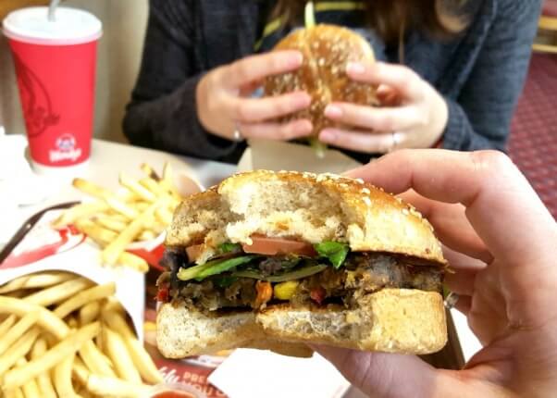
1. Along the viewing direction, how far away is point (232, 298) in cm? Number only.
34.2
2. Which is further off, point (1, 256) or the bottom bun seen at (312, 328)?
point (1, 256)
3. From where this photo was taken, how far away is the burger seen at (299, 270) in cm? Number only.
33.5
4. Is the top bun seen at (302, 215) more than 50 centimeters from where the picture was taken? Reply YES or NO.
NO
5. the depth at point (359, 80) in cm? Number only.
49.0
